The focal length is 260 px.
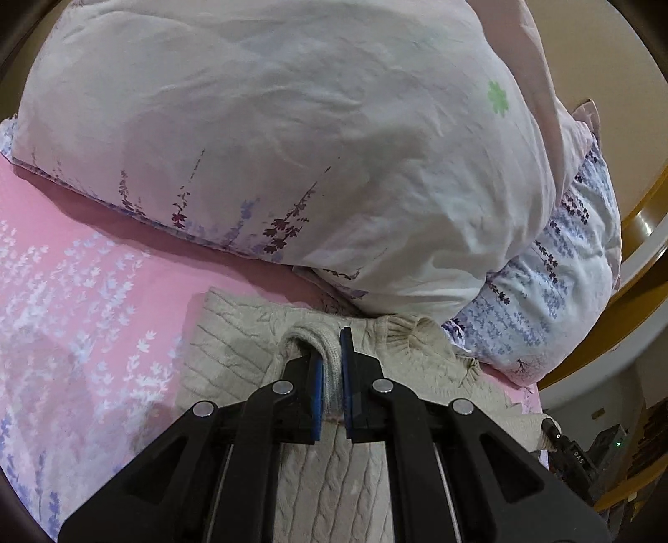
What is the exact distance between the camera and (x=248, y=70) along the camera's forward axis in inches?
3.06

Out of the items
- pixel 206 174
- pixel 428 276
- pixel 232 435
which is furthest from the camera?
pixel 428 276

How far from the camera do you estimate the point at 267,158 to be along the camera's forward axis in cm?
10.8

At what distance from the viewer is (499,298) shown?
0.269 metres

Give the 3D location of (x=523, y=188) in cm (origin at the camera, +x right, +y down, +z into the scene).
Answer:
(13.5, -5.9, 13.9)

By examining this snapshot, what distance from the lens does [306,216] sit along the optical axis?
0.140m

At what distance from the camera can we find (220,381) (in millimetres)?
122

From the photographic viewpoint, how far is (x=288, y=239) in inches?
6.24

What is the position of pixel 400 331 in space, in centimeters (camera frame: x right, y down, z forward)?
(5.7, 5.1, 20.9)

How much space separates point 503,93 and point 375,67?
86mm

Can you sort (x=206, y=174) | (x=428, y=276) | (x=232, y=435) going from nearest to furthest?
1. (x=232, y=435)
2. (x=206, y=174)
3. (x=428, y=276)

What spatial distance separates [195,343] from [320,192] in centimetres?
10.6

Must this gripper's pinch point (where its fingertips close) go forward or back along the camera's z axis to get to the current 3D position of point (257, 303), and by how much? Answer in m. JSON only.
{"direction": "forward", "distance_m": 0.033}

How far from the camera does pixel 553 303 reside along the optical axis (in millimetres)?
257

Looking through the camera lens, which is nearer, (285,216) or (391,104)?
(391,104)

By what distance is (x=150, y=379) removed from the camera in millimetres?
108

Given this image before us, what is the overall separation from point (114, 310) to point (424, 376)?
0.861 feet

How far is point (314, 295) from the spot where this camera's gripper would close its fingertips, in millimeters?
80

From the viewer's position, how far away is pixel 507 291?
0.265m

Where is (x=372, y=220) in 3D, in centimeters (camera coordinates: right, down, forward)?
(2.1, -2.8, 13.6)

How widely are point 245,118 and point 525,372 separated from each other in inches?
19.95

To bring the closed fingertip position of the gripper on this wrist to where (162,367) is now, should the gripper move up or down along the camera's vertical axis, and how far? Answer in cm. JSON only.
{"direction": "down", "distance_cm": 2.0}

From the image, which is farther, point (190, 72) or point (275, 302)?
point (275, 302)

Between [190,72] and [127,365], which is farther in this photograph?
[127,365]

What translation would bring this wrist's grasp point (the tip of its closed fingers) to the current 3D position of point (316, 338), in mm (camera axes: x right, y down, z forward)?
(-7, -6, -19)

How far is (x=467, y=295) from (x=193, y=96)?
10.02 inches

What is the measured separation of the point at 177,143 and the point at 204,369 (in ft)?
0.381
